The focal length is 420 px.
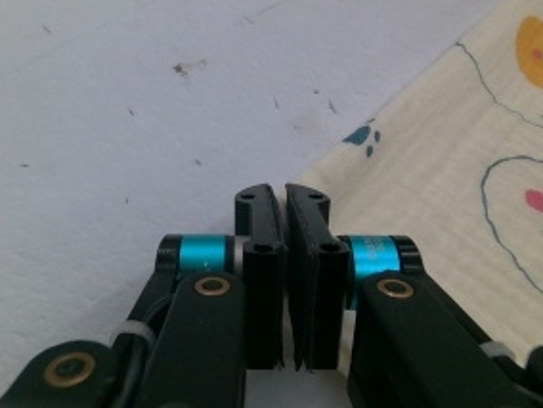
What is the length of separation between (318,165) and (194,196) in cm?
4.2

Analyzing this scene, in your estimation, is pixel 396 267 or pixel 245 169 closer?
pixel 396 267

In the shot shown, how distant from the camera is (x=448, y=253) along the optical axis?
11.4 centimetres

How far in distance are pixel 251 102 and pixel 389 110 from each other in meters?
0.052

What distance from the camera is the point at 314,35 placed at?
177mm

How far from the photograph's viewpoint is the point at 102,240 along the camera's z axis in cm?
11.8

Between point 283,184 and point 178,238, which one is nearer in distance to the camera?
point 178,238

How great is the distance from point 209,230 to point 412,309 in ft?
0.226

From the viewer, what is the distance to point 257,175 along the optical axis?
0.450 ft

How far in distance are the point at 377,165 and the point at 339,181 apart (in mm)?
17

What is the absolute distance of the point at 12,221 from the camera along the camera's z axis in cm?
11.7

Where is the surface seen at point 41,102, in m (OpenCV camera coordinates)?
(-0.082, -0.036, 0.140)

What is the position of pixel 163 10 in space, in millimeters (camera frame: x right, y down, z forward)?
(-46, -83, 173)

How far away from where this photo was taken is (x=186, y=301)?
0.067m

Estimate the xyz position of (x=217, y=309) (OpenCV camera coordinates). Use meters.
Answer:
(-0.009, 0.017, 0.065)

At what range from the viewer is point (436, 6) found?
198 mm

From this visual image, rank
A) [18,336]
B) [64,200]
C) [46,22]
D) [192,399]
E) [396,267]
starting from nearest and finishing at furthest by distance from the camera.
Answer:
[192,399], [396,267], [18,336], [64,200], [46,22]

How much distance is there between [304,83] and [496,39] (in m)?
0.095

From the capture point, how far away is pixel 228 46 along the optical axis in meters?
0.167

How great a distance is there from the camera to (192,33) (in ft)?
0.551

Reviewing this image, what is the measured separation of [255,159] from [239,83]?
3.6cm

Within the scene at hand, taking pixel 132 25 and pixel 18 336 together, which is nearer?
pixel 18 336

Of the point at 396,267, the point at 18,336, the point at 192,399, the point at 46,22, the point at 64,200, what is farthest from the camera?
the point at 46,22
